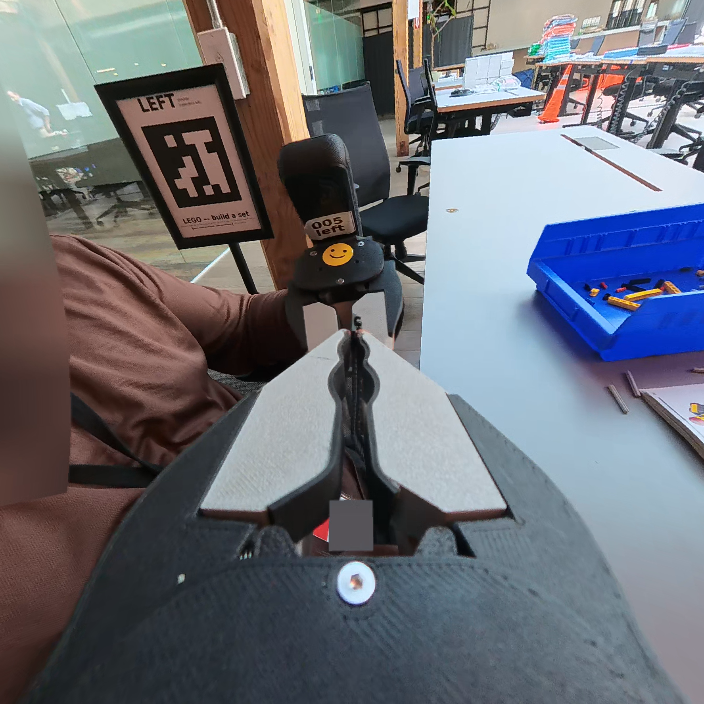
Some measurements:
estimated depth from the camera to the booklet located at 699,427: 30.4 cm
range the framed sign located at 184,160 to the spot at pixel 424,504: 83.1 cm
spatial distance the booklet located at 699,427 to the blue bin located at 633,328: 11.3 cm
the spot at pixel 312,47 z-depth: 496.8 cm
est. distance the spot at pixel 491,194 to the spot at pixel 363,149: 109.8 cm
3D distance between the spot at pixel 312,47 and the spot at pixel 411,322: 552.7 cm
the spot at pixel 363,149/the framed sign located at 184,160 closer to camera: the framed sign located at 184,160
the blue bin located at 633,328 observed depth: 35.3 cm
